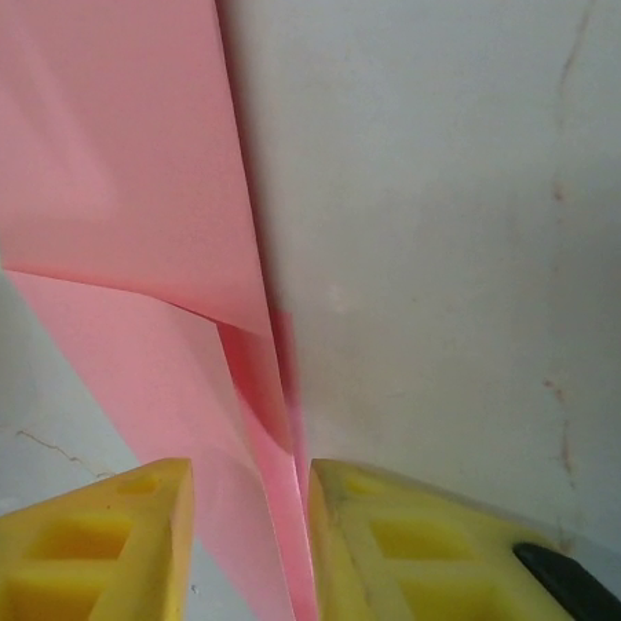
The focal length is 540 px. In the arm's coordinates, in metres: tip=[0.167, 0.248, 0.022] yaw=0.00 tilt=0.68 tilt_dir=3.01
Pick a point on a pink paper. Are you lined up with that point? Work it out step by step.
Pink paper: at (88, 64)
Where the gripper would land, going straight down: (292, 448)
Offset right in the image ≈ -0.051 m
Offset up in the image ≈ 0.068 m
Image right, in the arm's axes = (cos(yaw), sin(yaw)) = (cos(0.00), sin(0.00)) = (1.000, 0.000)
Image up, in the arm's axes = (-sin(yaw), cos(yaw)) = (0.000, 1.000)
Move = offset right × image right + offset up × image up = -0.051 × (1.000, 0.000) + 0.068 × (0.000, 1.000) = (-0.051, 0.068) m
Goal = tip + move = (0.167, 0.248) + (-0.051, 0.068) = (0.116, 0.316) m
Length of the move = √((-0.051)² + 0.068²) = 0.085 m
Lined up (within 0.02 m)? 0.085 ≥ 0.02, so no
